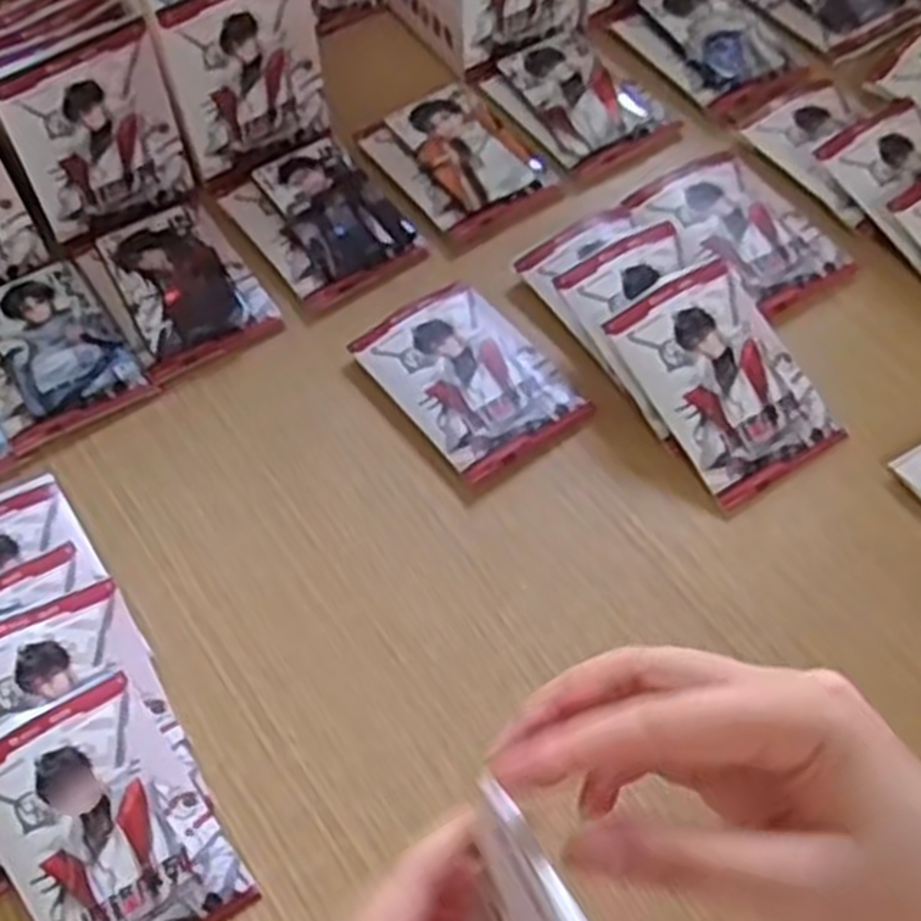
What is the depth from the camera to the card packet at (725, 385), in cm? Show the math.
Edges: (656, 284), (788, 473)
Actual size across the line of sight: about 10.5 cm
Size in pixels = sqrt((788 - 656)^2 + (473 - 284)^2) = 231 px
Focal length: about 1060 px
Depth = focal length * actual size / size in pixels = 1060 * 10.5 / 231 = 48.2 cm
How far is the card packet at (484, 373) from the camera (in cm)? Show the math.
Edges: (406, 308), (536, 450)
Actual size across the line of sight: about 9.2 cm
Size in pixels = sqrt((536 - 406)^2 + (450 - 308)^2) = 193 px
Depth = focal length * actual size / size in pixels = 1060 * 9.2 / 193 = 50.5 cm
